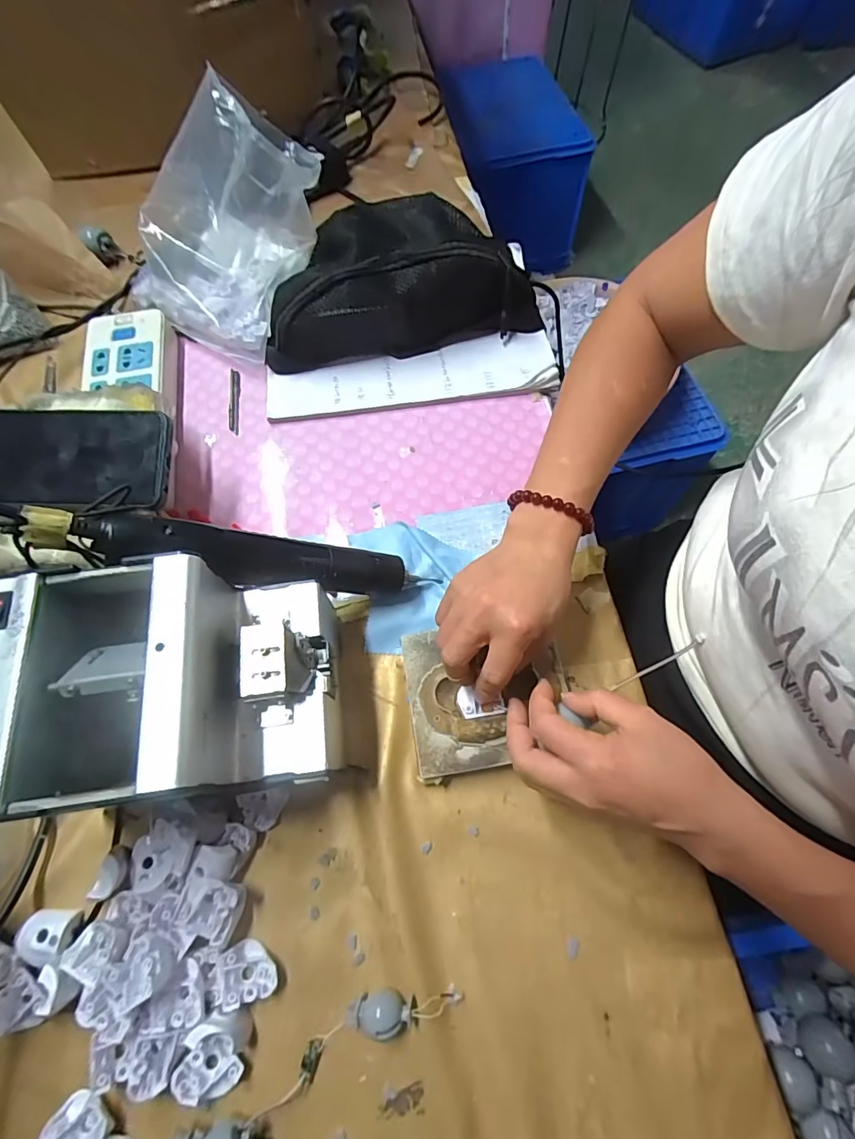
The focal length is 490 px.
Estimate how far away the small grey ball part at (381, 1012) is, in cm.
29.5
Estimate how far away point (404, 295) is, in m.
0.458
